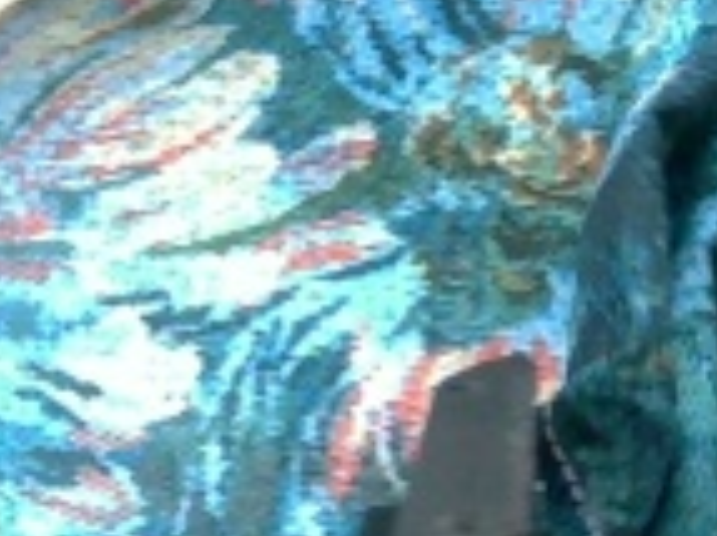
[request] I need to know: is the cloth at [684, 187] over 20 cm from the camera?
[reply] Nope
[request] What's the distance between the cloth at [684, 187] and the surface at [72, 513]? Roughly is fine.
[reply] About 8 cm
[request] Which sits further from the lens, the surface at [664, 428] or the surface at [47, 518]?
[reply] The surface at [47, 518]
[request] From the camera, how far is the surface at [137, 513]? Roughly is fine.
[reply] About 12 cm
[request] how far apart the surface at [684, 333] and the surface at [47, 518]
Roughly is fine.
[reply] About 7 cm
[request] Compared with the surface at [72, 513], is the surface at [664, 323] farther from the camera?
[reply] Nope
